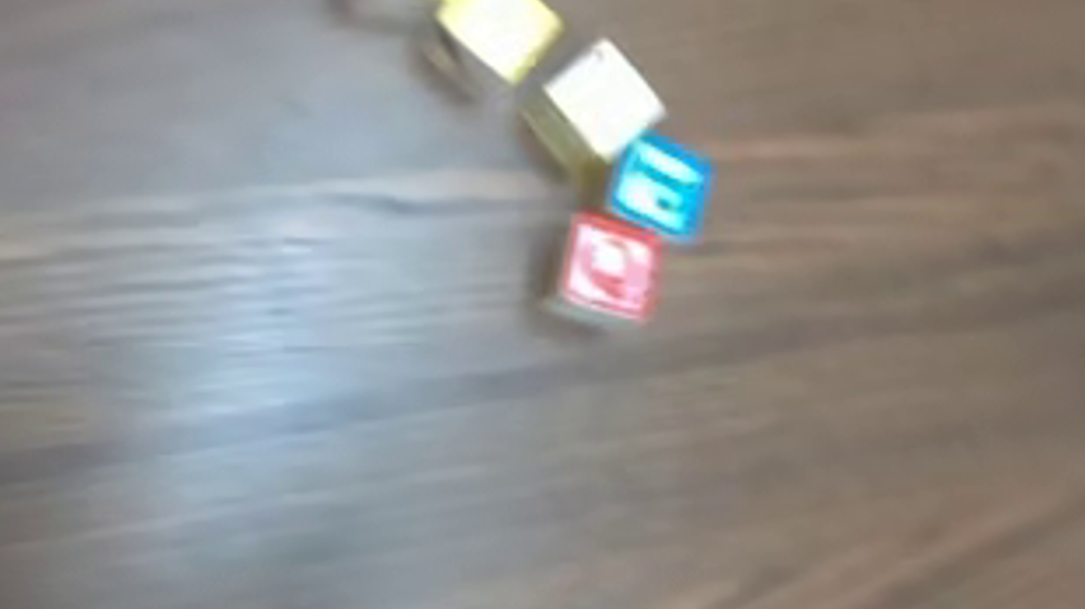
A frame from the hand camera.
Query: For my lab report, what is the width of the blue block at (656, 194)?
Result: About 3.4 cm, judging by the image.
Query: Set the gripper width for the small wooden block at (610, 267): how wide is it?
Result: About 3.3 cm, judging by the image.
